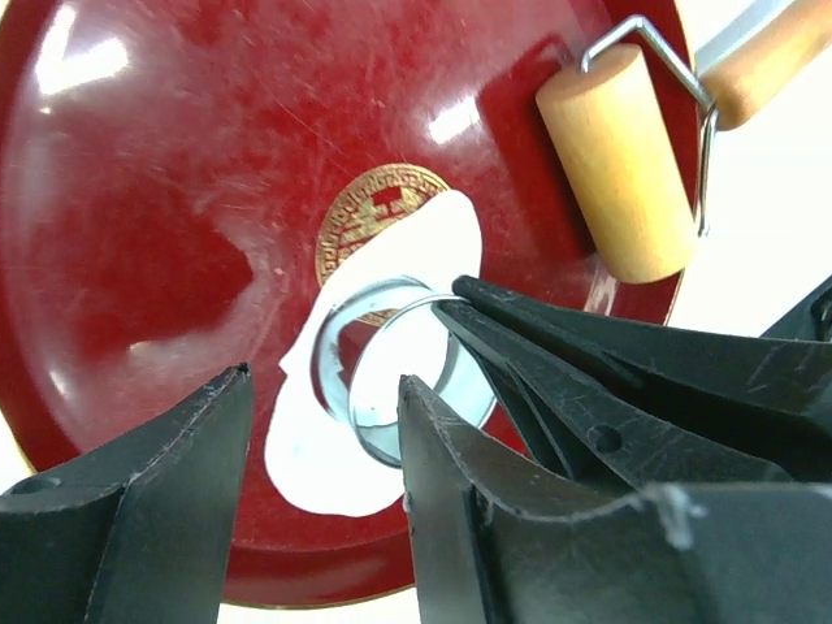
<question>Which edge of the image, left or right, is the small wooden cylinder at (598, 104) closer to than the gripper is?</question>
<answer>Right.</answer>
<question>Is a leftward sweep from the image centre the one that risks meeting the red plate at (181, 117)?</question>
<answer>Yes.</answer>
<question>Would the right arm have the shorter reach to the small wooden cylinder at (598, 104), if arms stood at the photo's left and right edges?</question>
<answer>Yes.</answer>
